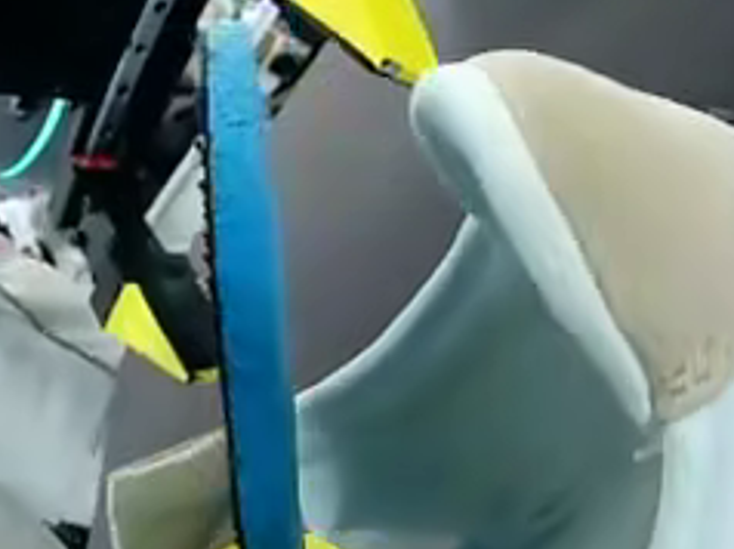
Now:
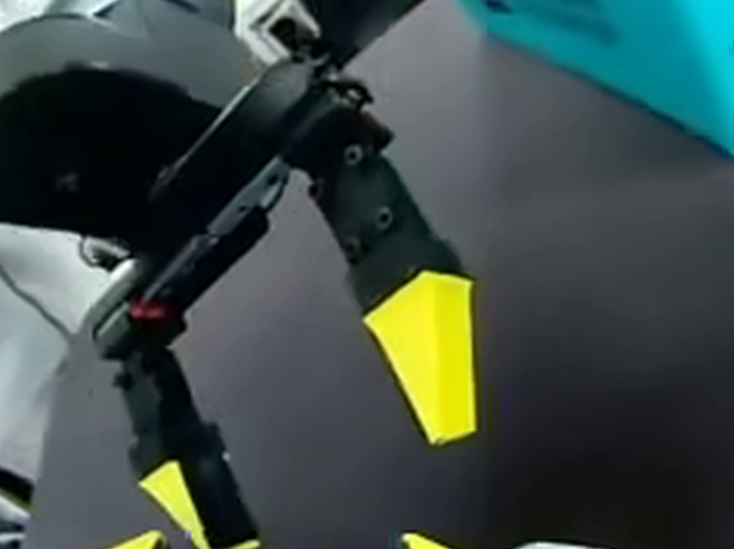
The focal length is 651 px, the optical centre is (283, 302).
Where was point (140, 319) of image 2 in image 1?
[88, 169]
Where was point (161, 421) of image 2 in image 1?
[115, 250]
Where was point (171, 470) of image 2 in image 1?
[132, 297]
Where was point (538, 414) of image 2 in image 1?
hidden
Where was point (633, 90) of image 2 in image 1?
out of view
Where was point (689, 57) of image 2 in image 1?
out of view
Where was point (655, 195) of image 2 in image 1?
out of view
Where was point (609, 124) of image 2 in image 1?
out of view
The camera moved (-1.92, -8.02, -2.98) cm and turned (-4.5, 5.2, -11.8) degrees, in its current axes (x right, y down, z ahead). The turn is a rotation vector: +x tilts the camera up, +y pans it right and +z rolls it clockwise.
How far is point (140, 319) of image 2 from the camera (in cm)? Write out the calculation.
In image 1: (88, 169)
Lens distortion: too large to triangulate
Depth by eye ~ 23.1 cm
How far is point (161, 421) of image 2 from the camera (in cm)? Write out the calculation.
In image 1: (115, 250)
Lens distortion: small
Corrected for the turn = (115, 250) rotated by (4.5, -5.2, 11.8) degrees = (69, 155)
Disparity in y = 155 - 421 = -266 px
Pixels from centre = 155 - 302 = -147 px
Depth = (focal length * move down - pixels from centre * move ahead) / disparity = (651 * (-8.02) - (-147) * (-2.98)) / (-266) = (-5221.02 - 438.06) / (-266) = -5659.08 / (-266) = 21.3 cm
